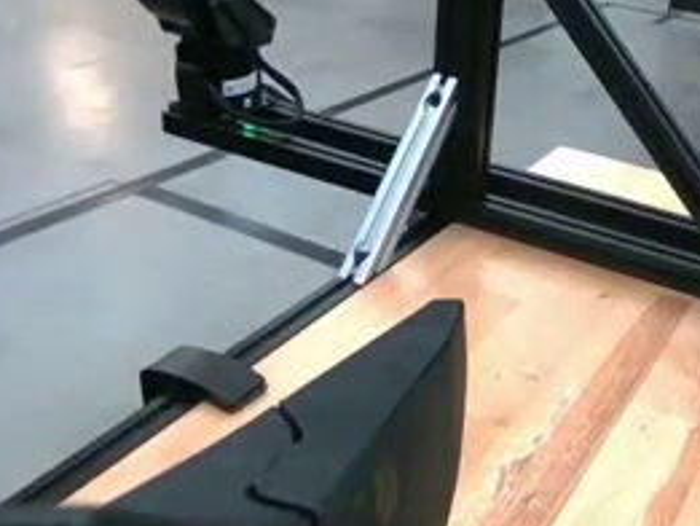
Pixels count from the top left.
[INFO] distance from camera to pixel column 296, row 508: 6.2 cm
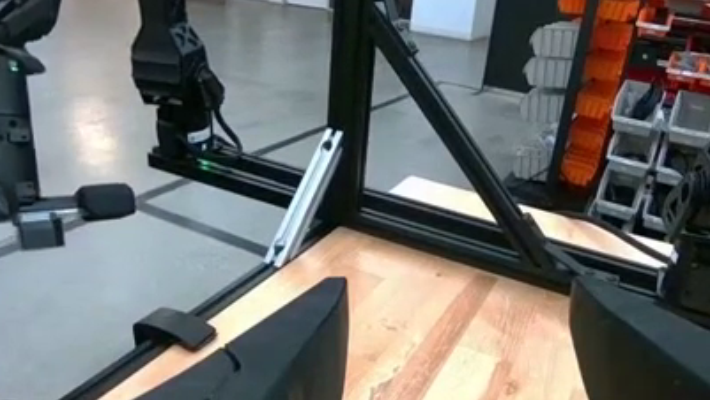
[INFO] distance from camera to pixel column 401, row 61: 54.5 cm
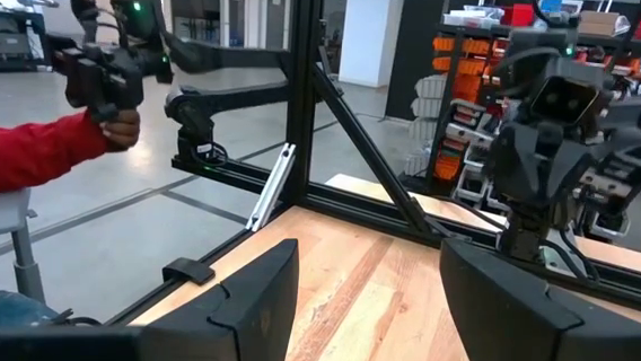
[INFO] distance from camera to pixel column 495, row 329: 7.4 cm
